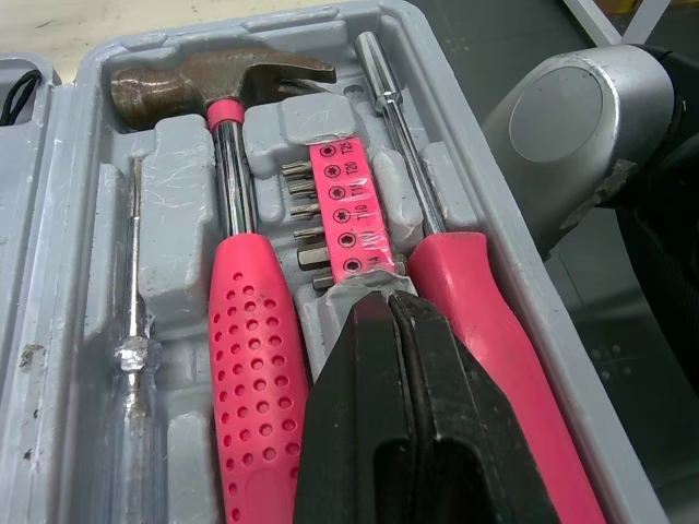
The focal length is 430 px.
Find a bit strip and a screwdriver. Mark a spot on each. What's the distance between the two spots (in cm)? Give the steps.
Bit strip: pixel (346, 206), depth ≈ 11.6 cm
Screwdriver: pixel (480, 317), depth ≈ 9.8 cm
Difference in the image plane ≈ 4.1 cm
Depth difference = 11.6 − 9.8 = 1.8 cm
Total distance = √(difference in the image plane² + depth difference²) = √(4.1² + 1.8²) = 4.5 cm
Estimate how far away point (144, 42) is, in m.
0.146
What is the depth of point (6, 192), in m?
0.120
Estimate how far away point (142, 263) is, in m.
0.108
